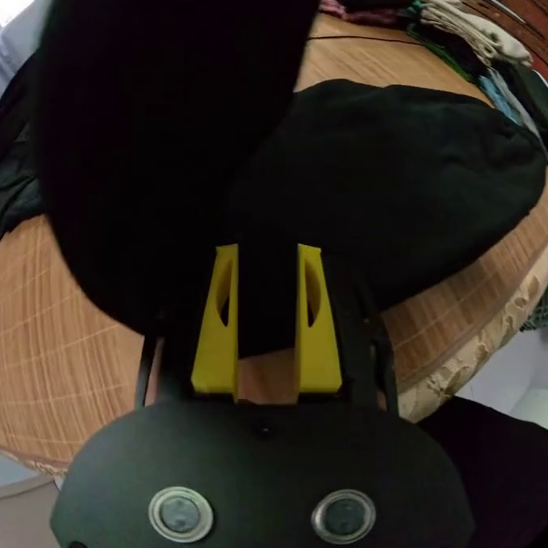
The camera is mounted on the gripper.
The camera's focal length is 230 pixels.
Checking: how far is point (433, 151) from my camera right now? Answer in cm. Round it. 24
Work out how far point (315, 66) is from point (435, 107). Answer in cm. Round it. 26
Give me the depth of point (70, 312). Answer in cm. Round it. 23
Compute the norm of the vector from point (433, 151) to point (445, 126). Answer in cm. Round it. 9
